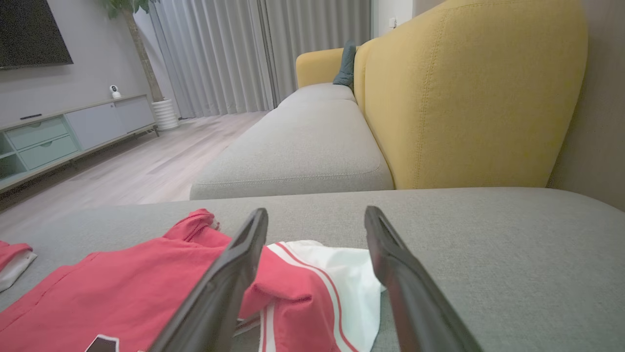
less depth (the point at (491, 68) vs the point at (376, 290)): the point at (376, 290)
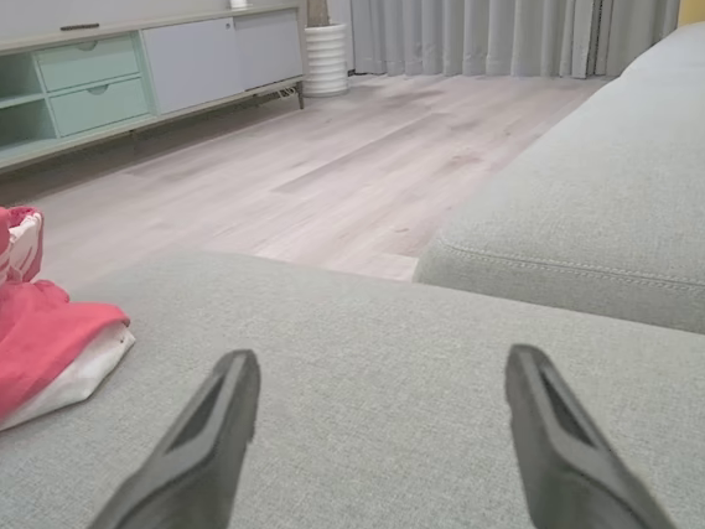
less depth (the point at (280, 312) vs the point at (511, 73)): the point at (280, 312)
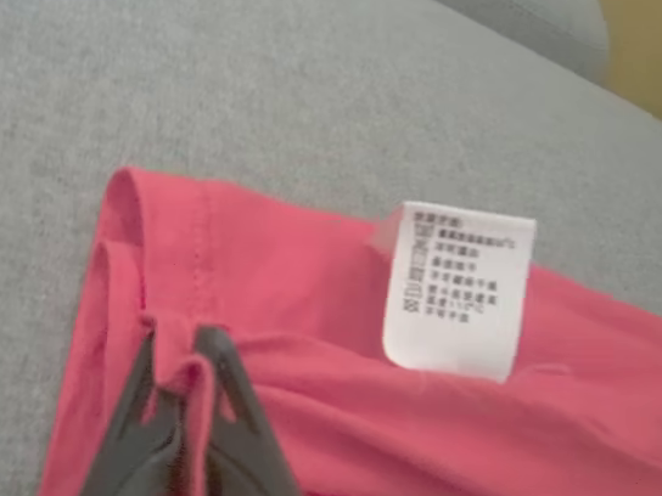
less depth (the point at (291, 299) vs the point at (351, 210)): the point at (291, 299)
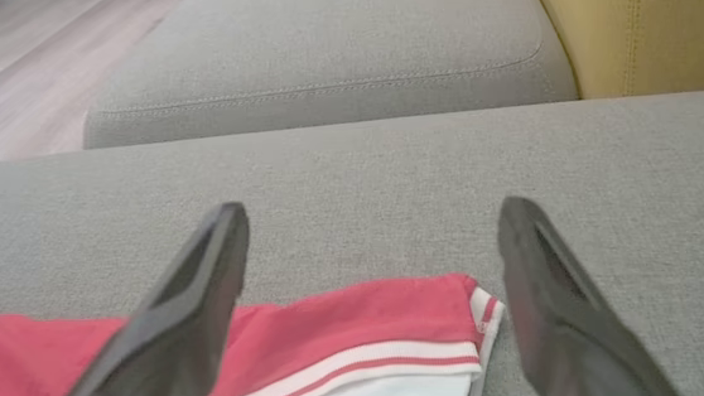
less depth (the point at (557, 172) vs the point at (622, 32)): the point at (557, 172)
